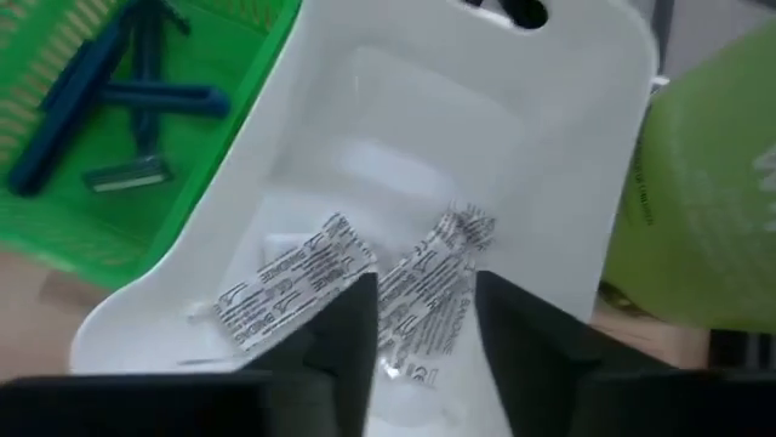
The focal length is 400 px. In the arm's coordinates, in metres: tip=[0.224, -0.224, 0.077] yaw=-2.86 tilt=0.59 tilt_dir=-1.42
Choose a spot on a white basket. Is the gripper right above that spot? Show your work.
White basket: pixel (427, 107)
Where the gripper would land: (400, 295)
Offset right in the image ≈ 0.014 m
Offset up in the image ≈ 0.100 m
Image right, in the arm's axes = (cos(yaw), sin(yaw)) = (cos(-2.86), sin(-2.86)) = (-0.961, -0.278)
Image up, in the arm's axes = (-sin(yaw), cos(yaw)) = (0.278, -0.961)
Move = offset right × image right + offset up × image up = 0.014 × (-0.961, -0.278) + 0.100 × (0.278, -0.961) = (0.014, -0.100) m
Goal = tip + move = (0.224, -0.224) + (0.014, -0.100) = (0.238, -0.324) m
Distance to move = √(0.014² + (-0.100)²) = 0.101 m
Lined up (within 0.02 m)? 0.101 ≥ 0.02, so no
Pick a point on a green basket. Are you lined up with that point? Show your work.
Green basket: pixel (103, 234)
Where the gripper would land: (400, 295)
Offset right in the image ≈ -0.132 m
Offset up in the image ≈ 0.024 m
Image right, in the arm's axes = (cos(yaw), sin(yaw)) = (cos(-2.86), sin(-2.86)) = (-0.961, -0.278)
Image up, in the arm's axes = (-sin(yaw), cos(yaw)) = (0.278, -0.961)
Move = offset right × image right + offset up × image up = -0.132 × (-0.961, -0.278) + 0.024 × (0.278, -0.961) = (0.134, 0.014) m
Goal = tip + move = (0.224, -0.224) + (0.134, 0.014) = (0.358, -0.210) m
Distance to move = √(0.134² + 0.014²) = 0.135 m
Lined up (within 0.02 m)? 0.135 ≥ 0.02, so no
